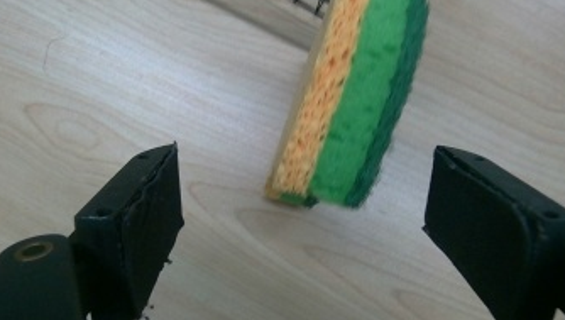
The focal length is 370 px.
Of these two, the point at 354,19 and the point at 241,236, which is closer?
the point at 354,19

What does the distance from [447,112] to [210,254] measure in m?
0.148

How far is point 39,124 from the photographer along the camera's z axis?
19.1cm

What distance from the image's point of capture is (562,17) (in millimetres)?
214

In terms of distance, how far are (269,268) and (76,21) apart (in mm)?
172

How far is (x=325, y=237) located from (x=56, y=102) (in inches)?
6.33

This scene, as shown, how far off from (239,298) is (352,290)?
0.186 feet

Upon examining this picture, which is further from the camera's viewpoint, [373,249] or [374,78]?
[373,249]

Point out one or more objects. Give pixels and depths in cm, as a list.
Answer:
- sponge [354,83]: 9.9 cm

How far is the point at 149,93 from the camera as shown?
0.644ft

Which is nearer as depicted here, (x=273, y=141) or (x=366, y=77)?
(x=366, y=77)

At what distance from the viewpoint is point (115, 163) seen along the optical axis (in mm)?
191

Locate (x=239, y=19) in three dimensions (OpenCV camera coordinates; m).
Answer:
(-0.025, -0.080, 0.204)

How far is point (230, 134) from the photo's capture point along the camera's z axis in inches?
7.71

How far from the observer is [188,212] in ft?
0.621

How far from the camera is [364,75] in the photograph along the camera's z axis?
0.324ft

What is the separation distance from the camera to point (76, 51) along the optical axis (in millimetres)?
197

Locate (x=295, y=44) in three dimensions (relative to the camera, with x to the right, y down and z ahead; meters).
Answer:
(0.007, -0.065, 0.204)
